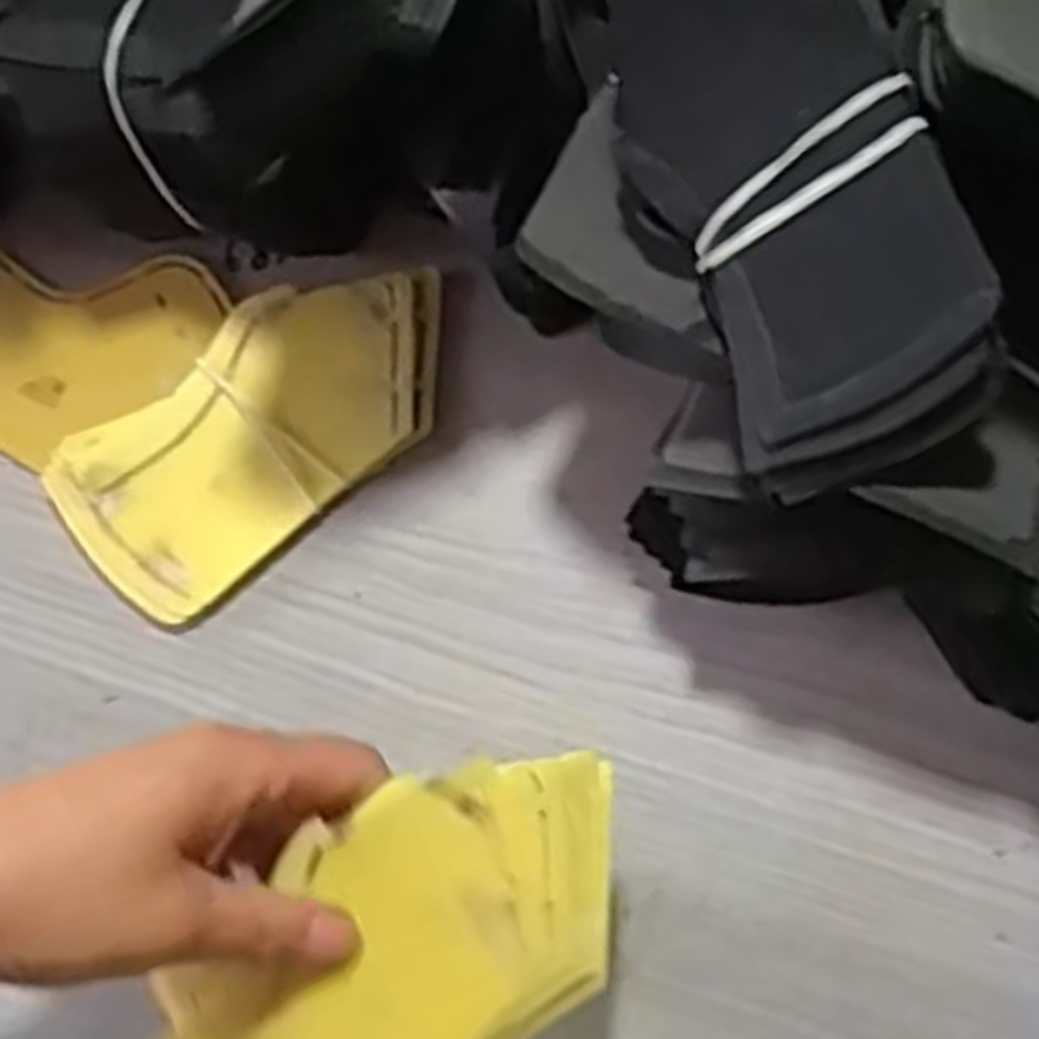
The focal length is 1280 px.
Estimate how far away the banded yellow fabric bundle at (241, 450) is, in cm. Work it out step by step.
Endpoints: (86, 560), (439, 280)
Real span ≈ 16.6 cm
Span in the image = √((439 − 86)² + (560 − 280)²) = 451 px
Distance from the camera = focal length × real span / span in the image = 1280 × 16.6 / 451 = 47.1 cm
